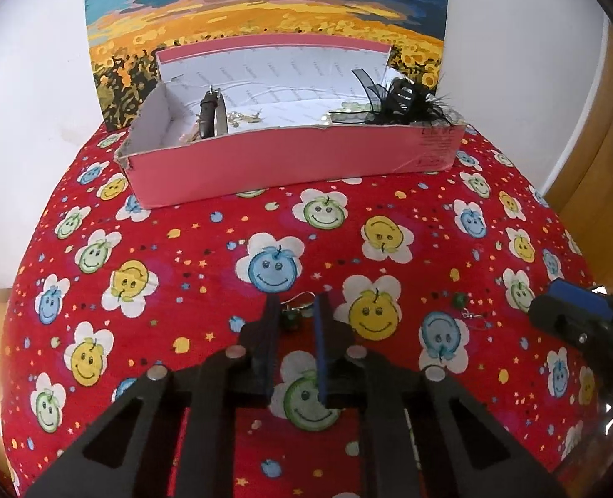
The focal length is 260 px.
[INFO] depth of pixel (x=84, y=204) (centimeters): 15.8
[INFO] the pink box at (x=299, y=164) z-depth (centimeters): 16.5
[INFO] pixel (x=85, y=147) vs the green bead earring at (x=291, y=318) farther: pixel (x=85, y=147)
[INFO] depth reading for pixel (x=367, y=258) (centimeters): 14.7
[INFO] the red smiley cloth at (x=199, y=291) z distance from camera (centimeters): 12.7
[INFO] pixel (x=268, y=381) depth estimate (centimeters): 6.9
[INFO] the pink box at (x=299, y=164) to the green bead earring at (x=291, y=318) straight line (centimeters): 10.0
